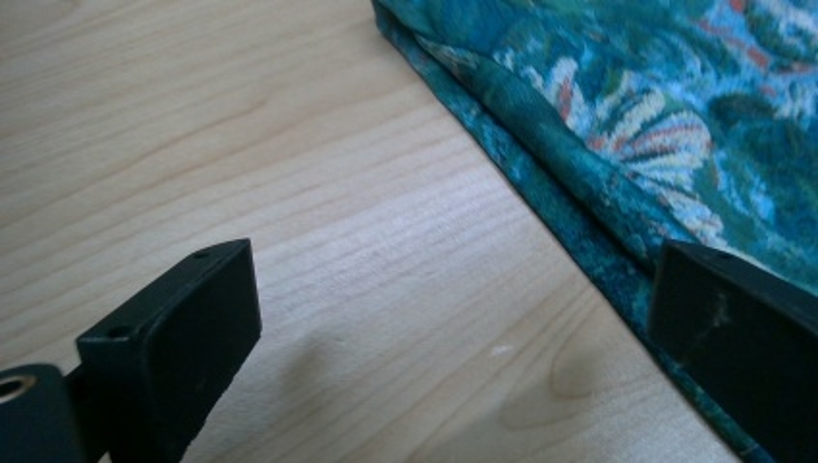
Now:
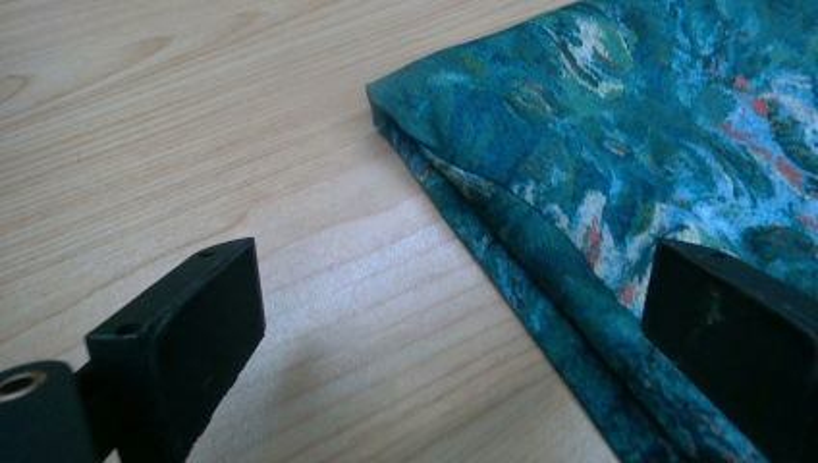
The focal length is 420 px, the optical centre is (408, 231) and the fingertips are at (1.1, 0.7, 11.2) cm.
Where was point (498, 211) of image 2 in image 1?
[482, 78]
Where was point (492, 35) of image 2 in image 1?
out of view
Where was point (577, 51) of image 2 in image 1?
out of view
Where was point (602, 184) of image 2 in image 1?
[575, 52]
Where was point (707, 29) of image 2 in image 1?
out of view
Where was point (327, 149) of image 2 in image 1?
[335, 49]
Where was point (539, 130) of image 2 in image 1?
[519, 11]
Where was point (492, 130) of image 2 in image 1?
[477, 11]
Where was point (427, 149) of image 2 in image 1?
[421, 36]
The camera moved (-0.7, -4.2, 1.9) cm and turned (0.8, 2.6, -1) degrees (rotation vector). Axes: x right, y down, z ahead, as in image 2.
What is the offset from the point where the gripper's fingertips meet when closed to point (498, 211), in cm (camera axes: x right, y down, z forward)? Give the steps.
Match in image 1: (482, 78)
Lens distortion: small
With the camera's turn undone = (482, 78) rotated by (-0.8, -2.6, 1) degrees = (465, 87)
Shift in y = 87 − 211 = -124 px
Pixels from centre = 87 − 231 = -144 px
Depth = (focal length × move down − pixels from centre × move ahead) / shift = (420 × (-4.2) − (-144) × 1.9) / (-124) = (-1764 − (-273.6)) / (-124) = -1490.4 / (-124) = 12.0 cm
Right of the camera = (x − centre x) × depth / focal length = (498 − 408) × 12.0 / 420 = 2.6 cm
Down from the camera = (y − centre y) × depth / focal length = (211 − 231) × 12.0 / 420 = -0.6 cm
Offset = (right, down, depth) − fingertips = (2.6, -0.6, 12.0) − (1.1, 0.7, 11.2) = (1.5, -1.3, 0.8) cm
Between the fingers? maybe
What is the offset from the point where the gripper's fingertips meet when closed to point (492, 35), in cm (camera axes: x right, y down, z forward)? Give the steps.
Match in image 1: out of view, so can't triangulate
Estimated depth ≈ 15.3 cm
Right of the camera = (x − centre x) × depth / focal length = (492 − 408) × 15.3 / 420 = 3.1 cm
Down from the camera = (y − centre y) × depth / focal length = (35 − 231) × 15.3 / 420 = -7.1 cm
Offset = (right, down, depth) − fingertips = (3.1, -7.1, 15.3) − (1.1, 0.7, 11.2) = (2.0, -7.8, 4.1) cm
Between the fingers? no
